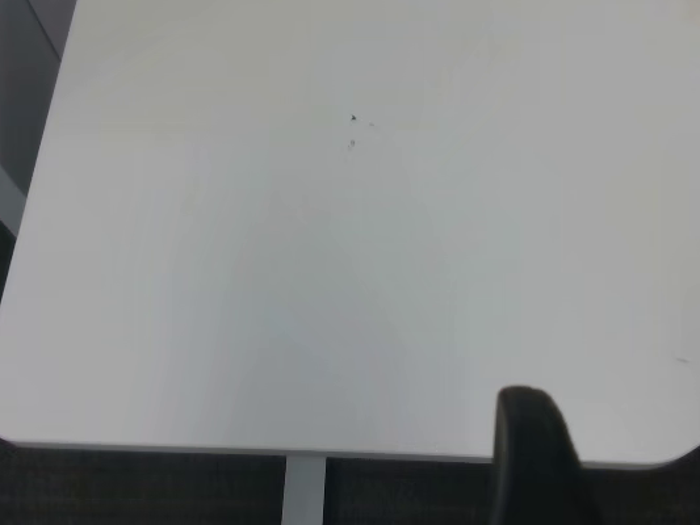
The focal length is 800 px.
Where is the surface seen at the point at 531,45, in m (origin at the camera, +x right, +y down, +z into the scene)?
(0.133, -0.160, 0.591)

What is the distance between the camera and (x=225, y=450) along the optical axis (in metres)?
0.474

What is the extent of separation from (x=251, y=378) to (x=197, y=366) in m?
0.035

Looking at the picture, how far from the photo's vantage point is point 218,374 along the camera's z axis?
493mm

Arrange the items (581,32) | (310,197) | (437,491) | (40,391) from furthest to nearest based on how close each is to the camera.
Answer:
1. (437,491)
2. (581,32)
3. (310,197)
4. (40,391)

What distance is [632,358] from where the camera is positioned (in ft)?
1.582

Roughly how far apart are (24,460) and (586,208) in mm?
1199

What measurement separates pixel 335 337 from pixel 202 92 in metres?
0.216

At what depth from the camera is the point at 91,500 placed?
1.375 metres

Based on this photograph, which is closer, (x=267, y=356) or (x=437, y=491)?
(x=267, y=356)

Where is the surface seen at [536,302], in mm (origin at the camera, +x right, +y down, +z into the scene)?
(117, 25, 502)

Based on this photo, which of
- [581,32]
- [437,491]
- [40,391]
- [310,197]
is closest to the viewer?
[40,391]

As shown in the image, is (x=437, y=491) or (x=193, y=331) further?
(x=437, y=491)

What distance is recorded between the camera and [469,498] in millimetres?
1326

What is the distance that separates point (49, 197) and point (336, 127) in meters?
0.203

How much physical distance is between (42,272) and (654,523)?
42.92 inches

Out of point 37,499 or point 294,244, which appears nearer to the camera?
point 294,244

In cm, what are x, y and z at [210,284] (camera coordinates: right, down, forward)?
(-9.0, 1.4, 52.0)

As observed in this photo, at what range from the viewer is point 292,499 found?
1.344 metres

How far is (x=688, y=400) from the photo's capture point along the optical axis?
46.9 cm

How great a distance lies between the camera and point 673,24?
590mm

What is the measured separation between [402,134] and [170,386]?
232 mm

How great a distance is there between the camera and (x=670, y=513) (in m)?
1.282
